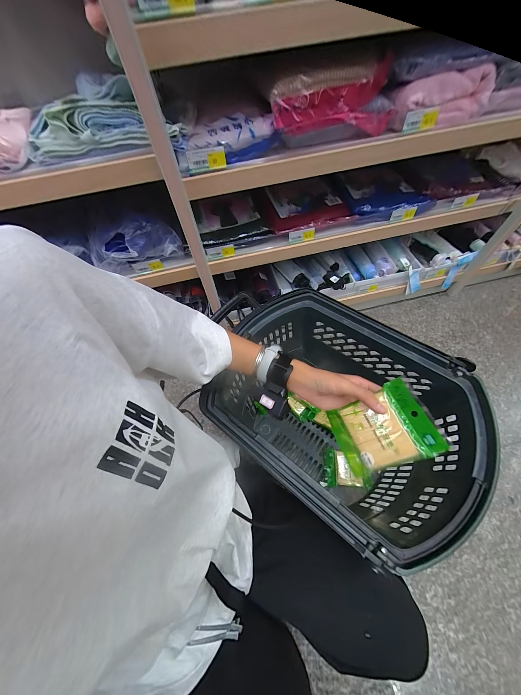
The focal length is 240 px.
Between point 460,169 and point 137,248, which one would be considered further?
point 460,169

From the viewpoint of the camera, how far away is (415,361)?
0.489 metres

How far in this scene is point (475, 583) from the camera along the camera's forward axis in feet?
1.854

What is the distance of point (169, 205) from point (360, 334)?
1.785 feet

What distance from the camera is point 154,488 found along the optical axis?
7.50 inches

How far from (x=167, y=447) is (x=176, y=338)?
140 mm

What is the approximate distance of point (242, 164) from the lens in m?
0.513

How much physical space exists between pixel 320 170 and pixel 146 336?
544 mm

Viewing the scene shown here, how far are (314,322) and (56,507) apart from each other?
551 mm

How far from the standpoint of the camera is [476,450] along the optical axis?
394 millimetres

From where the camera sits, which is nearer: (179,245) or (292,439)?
(179,245)

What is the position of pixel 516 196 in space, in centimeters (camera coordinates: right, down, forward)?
(76.0, -44.7, 70.9)

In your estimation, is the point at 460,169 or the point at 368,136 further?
the point at 460,169

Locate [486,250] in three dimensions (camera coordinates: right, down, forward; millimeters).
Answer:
(777, -332, 822)

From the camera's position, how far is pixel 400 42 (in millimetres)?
397

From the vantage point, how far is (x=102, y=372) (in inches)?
6.96

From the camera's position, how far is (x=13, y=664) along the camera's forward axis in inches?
4.93

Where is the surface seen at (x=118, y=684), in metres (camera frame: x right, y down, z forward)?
(-0.146, 0.348, 0.247)

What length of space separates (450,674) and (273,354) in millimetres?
777

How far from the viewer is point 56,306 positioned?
15.5 centimetres

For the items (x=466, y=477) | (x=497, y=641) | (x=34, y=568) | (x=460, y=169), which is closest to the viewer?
(x=34, y=568)

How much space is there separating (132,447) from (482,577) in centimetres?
87.3

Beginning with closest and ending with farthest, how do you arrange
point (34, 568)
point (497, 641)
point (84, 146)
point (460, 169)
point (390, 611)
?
point (34, 568) → point (390, 611) → point (84, 146) → point (497, 641) → point (460, 169)
